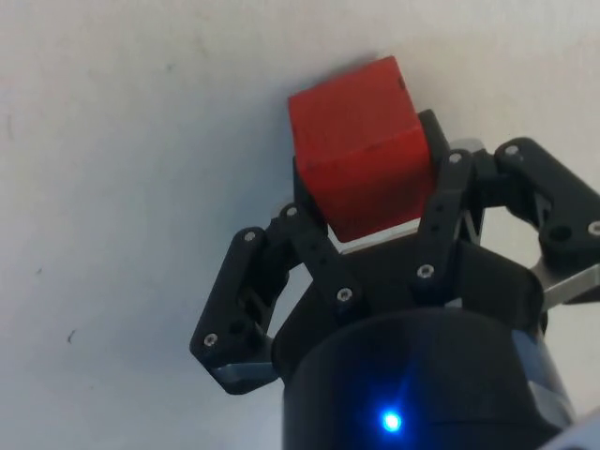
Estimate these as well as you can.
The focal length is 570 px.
Which object lies further away from the lens, the spot at pixel (188, 238) or the spot at pixel (13, 368)? Answer in a sentence.
That's the spot at pixel (13, 368).
Give an estimate of the distance between the spot at pixel (99, 377) and the spot at pixel (188, 238). Tell me briefly.
16.6 centimetres or so.
What depth does the camera see the spot at pixel (98, 399) at? Answer in a sentence.
The camera is 45.1 centimetres from the spot at pixel (98, 399).
How far away does the spot at pixel (99, 377) sit from the point where this was shot? Tell me briefly.
Around 42.7 centimetres.
Q: distance between the spot at pixel (48, 52) and the spot at pixel (84, 217)? Answer in a sentence.
My estimate is 9.6 centimetres.
From this vantage point, how far off is the spot at pixel (48, 52)? Tell me briefly.
23.9 centimetres, roughly.
I'd like the distance from the camera to the spot at pixel (84, 217). Answer in a sentence.
It's about 30.8 centimetres away.
Is the spot at pixel (52, 253) more distant from the camera than 60 centimetres?
nope
